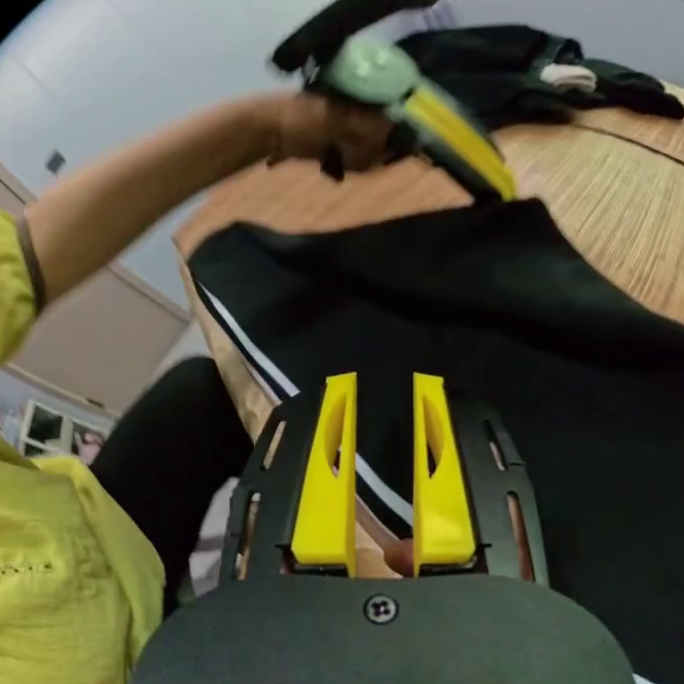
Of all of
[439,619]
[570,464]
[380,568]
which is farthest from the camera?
[380,568]

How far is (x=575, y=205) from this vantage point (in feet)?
0.973

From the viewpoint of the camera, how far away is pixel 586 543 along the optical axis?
0.366ft

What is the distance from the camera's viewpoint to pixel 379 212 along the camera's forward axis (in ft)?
1.592

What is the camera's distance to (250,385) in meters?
0.407

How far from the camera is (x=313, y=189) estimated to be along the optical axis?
0.671 m

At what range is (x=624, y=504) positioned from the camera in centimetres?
10.9

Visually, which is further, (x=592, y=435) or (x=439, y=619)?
(x=592, y=435)

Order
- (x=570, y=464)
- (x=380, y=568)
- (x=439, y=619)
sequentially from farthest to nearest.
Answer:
(x=380, y=568) > (x=570, y=464) > (x=439, y=619)

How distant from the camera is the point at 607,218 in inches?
10.25

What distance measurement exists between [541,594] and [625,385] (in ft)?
0.711

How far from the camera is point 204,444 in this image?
0.450 meters

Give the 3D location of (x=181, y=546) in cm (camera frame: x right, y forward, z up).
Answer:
(-30.5, 38.7, -34.2)

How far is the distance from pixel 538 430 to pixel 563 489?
4.8 cm

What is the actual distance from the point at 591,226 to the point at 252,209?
824 millimetres

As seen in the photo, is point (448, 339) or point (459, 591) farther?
point (448, 339)

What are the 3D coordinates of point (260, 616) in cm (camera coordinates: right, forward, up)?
(-1.8, 3.8, -5.1)

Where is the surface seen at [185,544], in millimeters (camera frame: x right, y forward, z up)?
(-303, 398, -345)

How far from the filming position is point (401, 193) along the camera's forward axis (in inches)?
19.24

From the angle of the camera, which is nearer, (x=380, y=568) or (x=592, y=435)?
(x=592, y=435)

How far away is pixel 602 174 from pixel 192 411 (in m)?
0.785

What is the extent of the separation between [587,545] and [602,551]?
0.043 ft

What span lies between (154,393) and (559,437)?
0.564 m
